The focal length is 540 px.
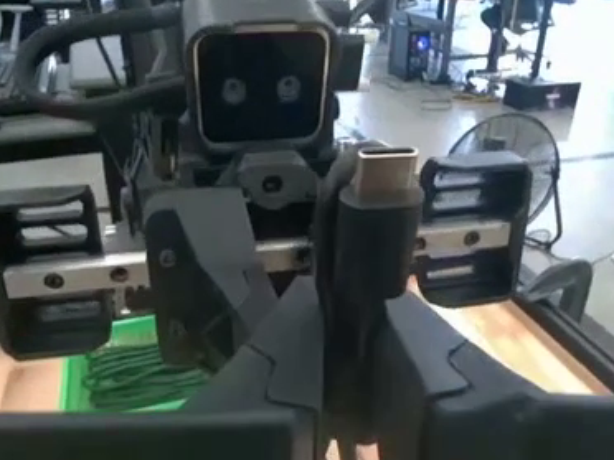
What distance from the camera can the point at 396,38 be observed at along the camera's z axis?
16.566ft

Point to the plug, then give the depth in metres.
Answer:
(387, 221), 0.083 metres

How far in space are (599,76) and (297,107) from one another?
224.18 inches

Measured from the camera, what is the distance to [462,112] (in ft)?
13.938

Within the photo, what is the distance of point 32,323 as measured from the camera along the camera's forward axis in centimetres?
17.5

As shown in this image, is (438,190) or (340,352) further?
(438,190)

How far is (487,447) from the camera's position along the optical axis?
2.02 inches

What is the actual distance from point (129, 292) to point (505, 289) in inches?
5.43

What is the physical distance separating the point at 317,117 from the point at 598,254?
2.519 metres

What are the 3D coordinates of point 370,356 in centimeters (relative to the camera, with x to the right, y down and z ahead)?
(1.0, 2.0, 8.8)

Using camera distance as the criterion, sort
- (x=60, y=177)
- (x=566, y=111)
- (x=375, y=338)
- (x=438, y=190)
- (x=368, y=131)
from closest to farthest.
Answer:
(x=375, y=338), (x=438, y=190), (x=60, y=177), (x=368, y=131), (x=566, y=111)

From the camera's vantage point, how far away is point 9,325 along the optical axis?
16.7 cm

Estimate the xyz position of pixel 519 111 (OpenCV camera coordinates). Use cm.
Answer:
(171.3, -96.5, 437.1)

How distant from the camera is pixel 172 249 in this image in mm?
155

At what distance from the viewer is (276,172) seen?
0.175 metres

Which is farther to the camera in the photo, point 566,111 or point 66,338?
point 566,111

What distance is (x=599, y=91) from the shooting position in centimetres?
472.3

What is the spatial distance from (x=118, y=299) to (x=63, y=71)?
1153 millimetres
